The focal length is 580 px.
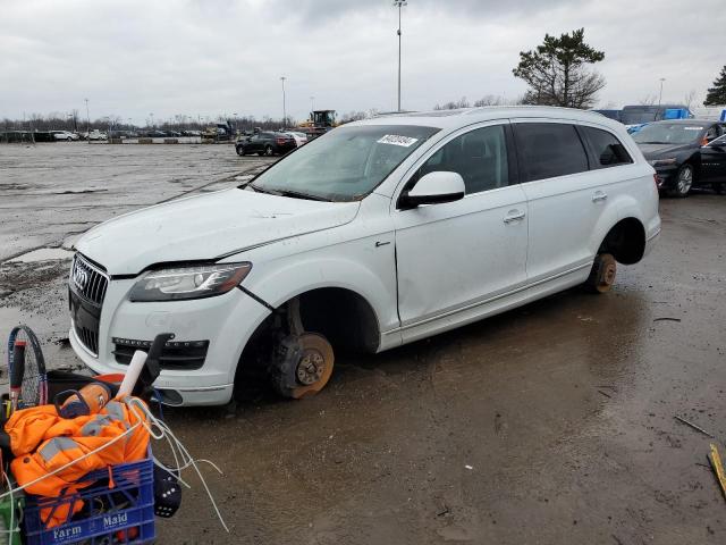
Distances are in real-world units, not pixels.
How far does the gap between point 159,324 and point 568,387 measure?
2.58m

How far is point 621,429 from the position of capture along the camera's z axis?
3.29m

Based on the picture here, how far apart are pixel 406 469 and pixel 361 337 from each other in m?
1.03

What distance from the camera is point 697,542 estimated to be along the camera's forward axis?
2.43 meters

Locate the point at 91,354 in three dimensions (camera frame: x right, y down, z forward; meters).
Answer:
(-1.51, 0.46, 3.22)

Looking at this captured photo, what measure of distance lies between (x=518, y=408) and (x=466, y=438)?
0.52m

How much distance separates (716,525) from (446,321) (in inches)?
75.9

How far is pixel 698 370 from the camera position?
4.04 metres

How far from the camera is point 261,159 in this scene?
1203 inches

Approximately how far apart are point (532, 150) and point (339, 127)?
161 cm

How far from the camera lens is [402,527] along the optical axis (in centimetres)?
252

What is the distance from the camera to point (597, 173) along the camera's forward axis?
505 centimetres

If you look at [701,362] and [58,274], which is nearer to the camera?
[701,362]

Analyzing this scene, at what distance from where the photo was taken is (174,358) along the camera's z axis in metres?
3.00

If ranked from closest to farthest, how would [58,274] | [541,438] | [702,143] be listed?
[541,438], [58,274], [702,143]

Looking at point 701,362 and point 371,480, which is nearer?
point 371,480

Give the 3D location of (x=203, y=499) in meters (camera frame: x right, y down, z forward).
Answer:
(-0.75, 1.07, 2.74)

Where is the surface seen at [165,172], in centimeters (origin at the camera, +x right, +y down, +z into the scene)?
(-737, -374, 2158)

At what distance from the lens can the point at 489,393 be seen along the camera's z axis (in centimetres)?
372

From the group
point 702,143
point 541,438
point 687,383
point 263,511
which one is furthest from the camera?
point 702,143

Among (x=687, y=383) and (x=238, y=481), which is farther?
(x=687, y=383)

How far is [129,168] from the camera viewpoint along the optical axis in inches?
941

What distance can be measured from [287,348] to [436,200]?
127cm
